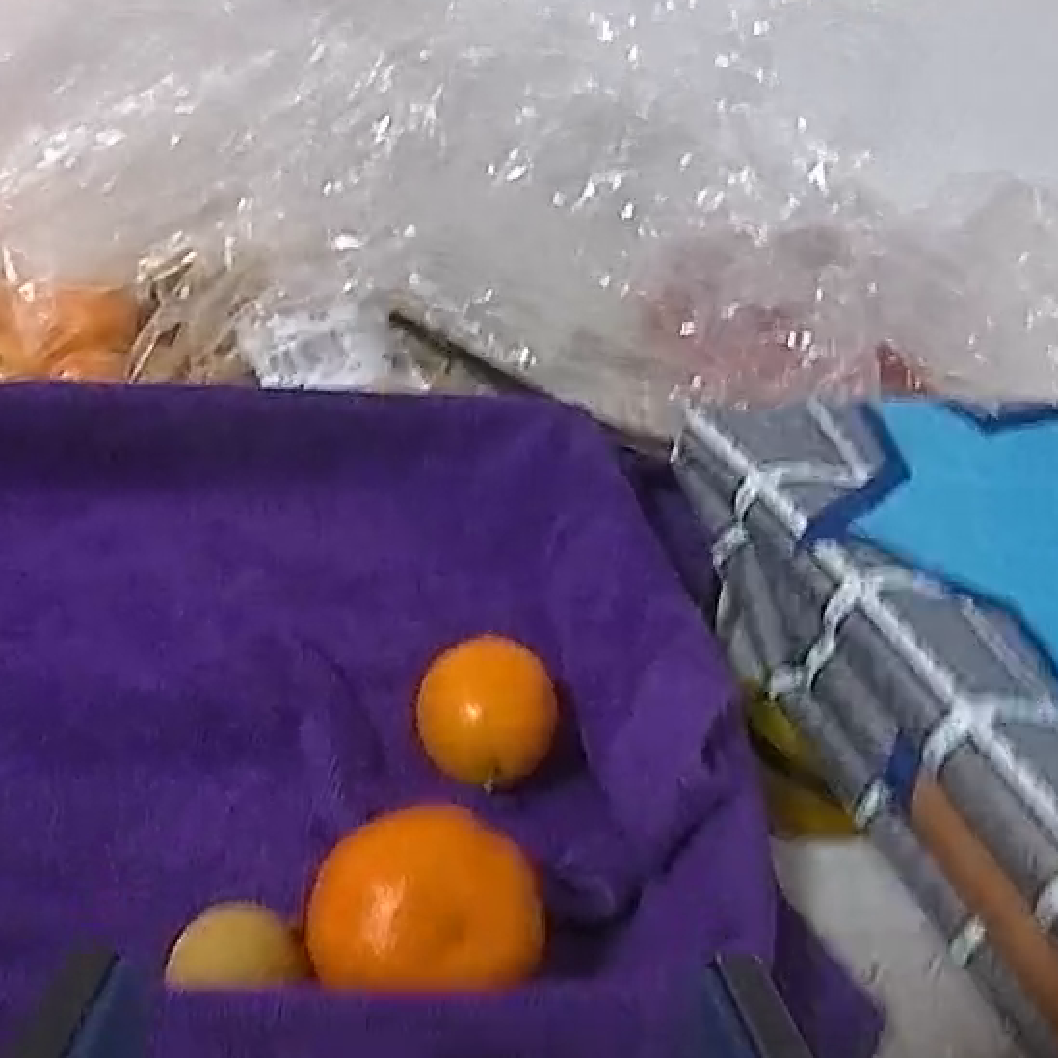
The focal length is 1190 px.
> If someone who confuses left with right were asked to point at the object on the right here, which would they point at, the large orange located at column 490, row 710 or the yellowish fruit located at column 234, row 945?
the yellowish fruit
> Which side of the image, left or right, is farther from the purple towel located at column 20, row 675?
right
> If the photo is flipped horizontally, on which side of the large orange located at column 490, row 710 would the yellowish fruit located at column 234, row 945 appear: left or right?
right
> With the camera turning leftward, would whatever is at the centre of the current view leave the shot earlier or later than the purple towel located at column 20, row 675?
earlier
